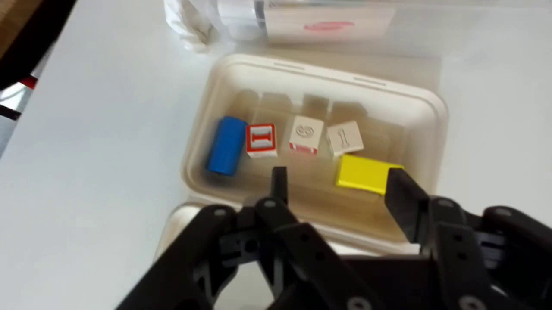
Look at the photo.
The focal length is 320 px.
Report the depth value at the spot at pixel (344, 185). 32.9 cm
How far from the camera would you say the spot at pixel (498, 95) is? 34.7 cm
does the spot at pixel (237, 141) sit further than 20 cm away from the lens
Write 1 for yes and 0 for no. 1
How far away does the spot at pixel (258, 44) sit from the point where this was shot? 37.1 cm
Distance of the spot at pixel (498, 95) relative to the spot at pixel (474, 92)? 2.5 cm
